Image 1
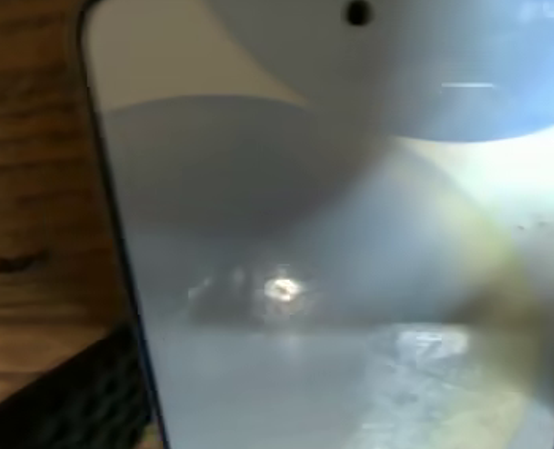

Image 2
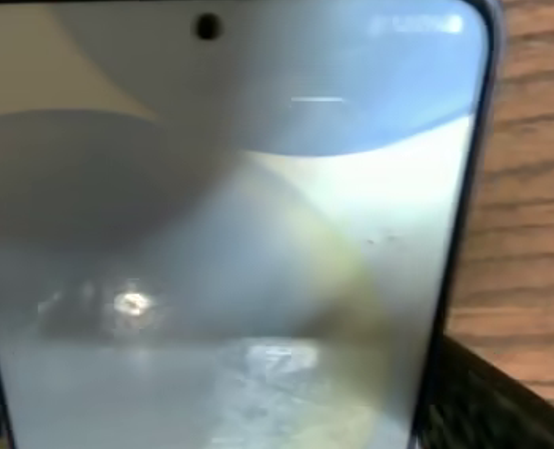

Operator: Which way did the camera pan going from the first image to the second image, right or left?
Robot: Right
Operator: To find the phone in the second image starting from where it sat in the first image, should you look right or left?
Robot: Left
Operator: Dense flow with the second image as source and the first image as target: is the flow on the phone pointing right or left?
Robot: Right
